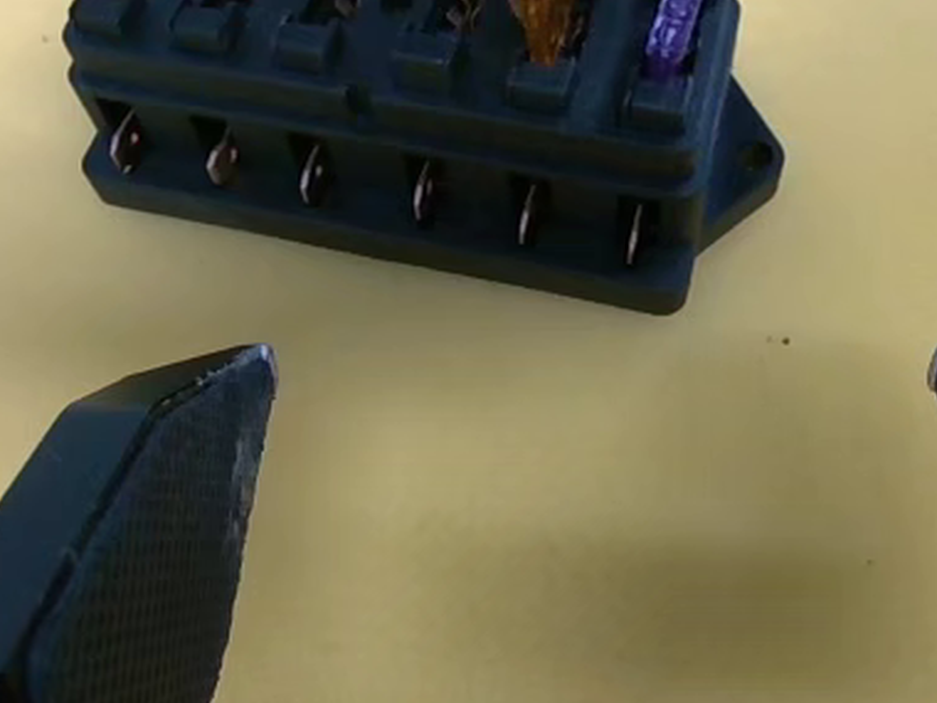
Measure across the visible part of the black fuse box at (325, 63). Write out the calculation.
Real span: about 10.1 cm
Endpoints: (69, 12), (780, 156)
Apparent span = sqrt((780 - 69)^2 + (156 - 12)^2) = 725 px
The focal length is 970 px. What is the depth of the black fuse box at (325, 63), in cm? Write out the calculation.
Depth = focal length * real span / apparent span = 970 * 10.1 / 725 = 13.5 cm
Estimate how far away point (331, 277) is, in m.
0.147
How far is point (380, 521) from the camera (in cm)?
12.6
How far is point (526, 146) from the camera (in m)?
0.123
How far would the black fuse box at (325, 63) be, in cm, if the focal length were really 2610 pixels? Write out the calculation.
Depth = focal length * real span / apparent span = 2610 * 10.1 / 725 = 36.4 cm
